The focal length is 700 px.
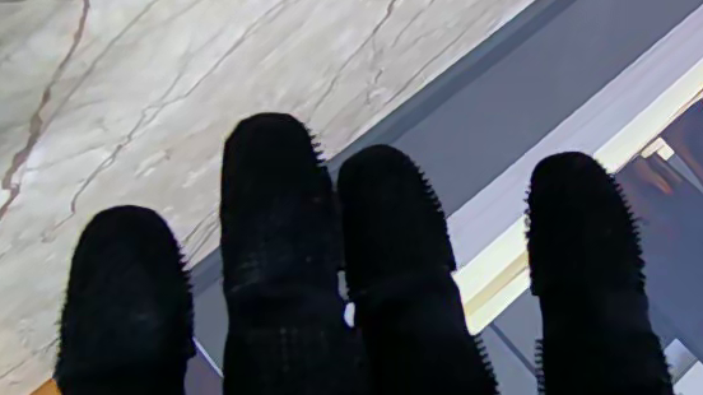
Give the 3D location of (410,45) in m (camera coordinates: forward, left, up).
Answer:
(0.408, -0.036, 0.089)

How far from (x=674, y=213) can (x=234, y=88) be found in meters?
0.301

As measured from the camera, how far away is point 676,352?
1.332ft

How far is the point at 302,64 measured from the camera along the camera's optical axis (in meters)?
0.330

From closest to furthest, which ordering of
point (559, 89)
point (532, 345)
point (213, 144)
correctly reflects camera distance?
point (213, 144) < point (532, 345) < point (559, 89)

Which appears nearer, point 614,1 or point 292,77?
point 292,77

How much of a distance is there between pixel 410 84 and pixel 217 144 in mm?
170

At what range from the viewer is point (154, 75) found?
0.259 m

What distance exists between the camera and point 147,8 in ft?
0.743

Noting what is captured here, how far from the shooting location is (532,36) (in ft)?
1.651

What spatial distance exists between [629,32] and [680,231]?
6.23 inches

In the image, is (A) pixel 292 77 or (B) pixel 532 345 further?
(B) pixel 532 345

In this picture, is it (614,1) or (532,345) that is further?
(614,1)

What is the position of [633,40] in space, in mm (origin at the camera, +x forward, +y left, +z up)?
(493, -210, 117)

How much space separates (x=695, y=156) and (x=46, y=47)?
15.92 inches

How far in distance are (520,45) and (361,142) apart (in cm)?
14.0

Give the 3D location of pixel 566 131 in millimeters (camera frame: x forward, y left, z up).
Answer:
(471, -151, 46)

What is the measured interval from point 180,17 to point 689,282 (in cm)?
34.8

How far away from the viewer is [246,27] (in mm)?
273

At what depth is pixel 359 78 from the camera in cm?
39.6

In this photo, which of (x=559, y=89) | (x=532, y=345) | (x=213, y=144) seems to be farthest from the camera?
(x=559, y=89)

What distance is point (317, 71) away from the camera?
0.352 meters

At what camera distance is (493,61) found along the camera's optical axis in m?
0.498
